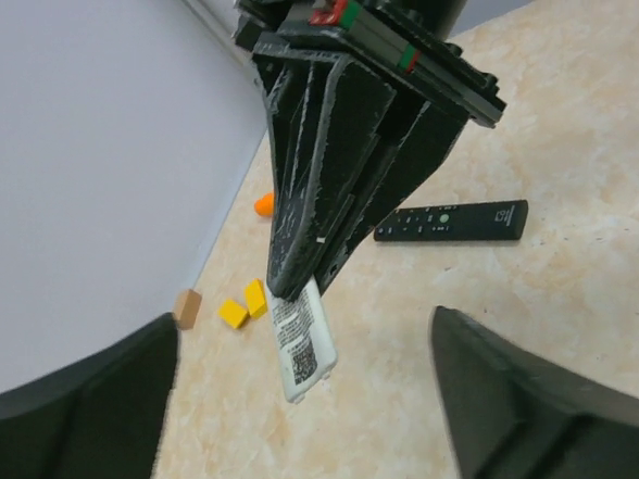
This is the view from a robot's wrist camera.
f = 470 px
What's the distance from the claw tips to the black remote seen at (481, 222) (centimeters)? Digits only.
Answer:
31.2
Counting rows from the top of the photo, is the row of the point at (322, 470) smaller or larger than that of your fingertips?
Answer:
larger
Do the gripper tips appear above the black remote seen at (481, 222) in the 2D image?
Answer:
no
